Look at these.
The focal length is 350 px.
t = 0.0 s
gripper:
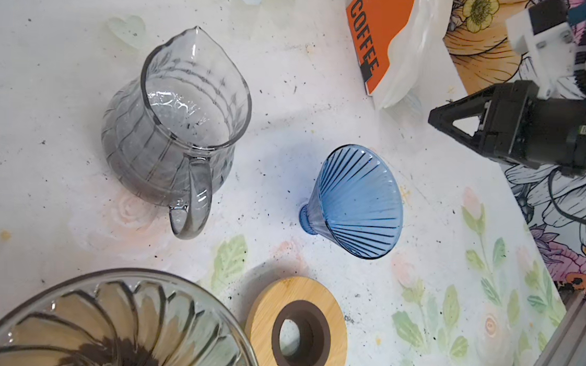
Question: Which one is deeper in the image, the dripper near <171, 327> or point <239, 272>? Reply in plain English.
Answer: Of point <239, 272> and the dripper near <171, 327>, the one sitting further away is point <239, 272>.

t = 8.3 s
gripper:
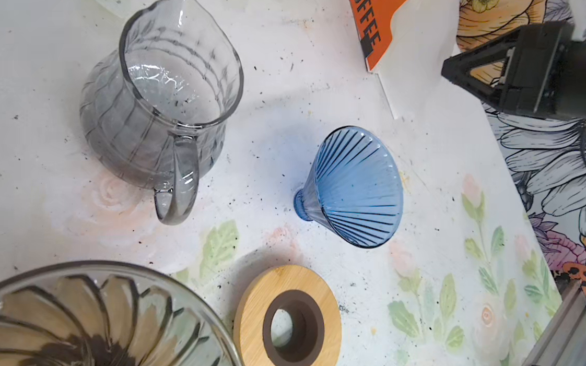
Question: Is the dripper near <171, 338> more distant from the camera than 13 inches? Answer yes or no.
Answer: No

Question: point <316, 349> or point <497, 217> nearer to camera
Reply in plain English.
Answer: Point <316, 349> and point <497, 217> differ in depth, and the closer of them is point <316, 349>.

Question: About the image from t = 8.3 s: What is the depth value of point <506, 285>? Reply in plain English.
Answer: Point <506, 285> is at a depth of 20.4 inches.

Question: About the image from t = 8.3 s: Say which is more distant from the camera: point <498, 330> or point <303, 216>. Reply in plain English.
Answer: Out of point <498, 330> and point <303, 216>, the one further from the camera is point <498, 330>.

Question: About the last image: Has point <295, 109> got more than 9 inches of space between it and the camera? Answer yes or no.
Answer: Yes

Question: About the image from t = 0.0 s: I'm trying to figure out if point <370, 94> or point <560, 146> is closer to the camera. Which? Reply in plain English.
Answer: Between point <370, 94> and point <560, 146>, the one more in the foreground is point <560, 146>.

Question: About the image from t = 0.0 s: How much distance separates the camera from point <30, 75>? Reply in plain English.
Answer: The distance from the camera to point <30, 75> is 10.5 inches.

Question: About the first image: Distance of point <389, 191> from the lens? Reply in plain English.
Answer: The range from the camera to point <389, 191> is 13.4 inches.

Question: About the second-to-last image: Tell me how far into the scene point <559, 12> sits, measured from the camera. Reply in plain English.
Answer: The depth of point <559, 12> is 13.5 inches.

